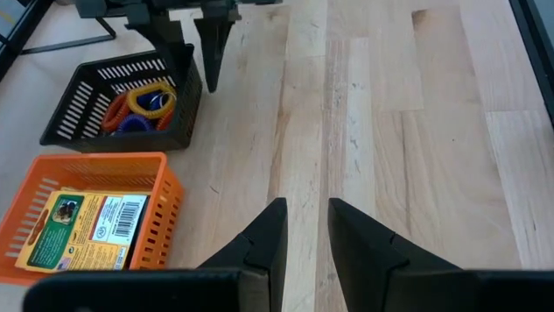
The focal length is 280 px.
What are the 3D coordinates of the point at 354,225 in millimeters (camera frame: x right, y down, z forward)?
(22, 20, 80)

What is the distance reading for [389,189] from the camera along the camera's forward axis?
236 mm

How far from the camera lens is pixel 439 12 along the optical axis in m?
0.305

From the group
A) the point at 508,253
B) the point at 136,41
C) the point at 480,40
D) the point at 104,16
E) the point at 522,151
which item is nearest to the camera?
the point at 508,253

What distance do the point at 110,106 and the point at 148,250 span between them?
0.184m

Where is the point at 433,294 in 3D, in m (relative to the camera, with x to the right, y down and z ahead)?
(0.025, 0.022, 0.044)

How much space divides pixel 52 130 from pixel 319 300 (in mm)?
299

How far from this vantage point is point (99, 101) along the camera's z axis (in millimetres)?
325

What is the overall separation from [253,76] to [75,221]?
228 millimetres

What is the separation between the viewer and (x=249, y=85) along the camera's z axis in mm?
328

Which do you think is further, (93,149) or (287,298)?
(93,149)

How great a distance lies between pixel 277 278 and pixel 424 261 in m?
0.035

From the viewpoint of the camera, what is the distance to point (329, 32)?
33.3 cm

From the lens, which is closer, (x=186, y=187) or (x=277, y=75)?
(x=186, y=187)

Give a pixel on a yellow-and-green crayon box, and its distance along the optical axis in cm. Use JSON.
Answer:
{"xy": [85, 227], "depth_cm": 24.2}

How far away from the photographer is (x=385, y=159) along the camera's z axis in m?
0.249

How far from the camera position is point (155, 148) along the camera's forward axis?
298mm

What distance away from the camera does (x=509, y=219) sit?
20.5 cm
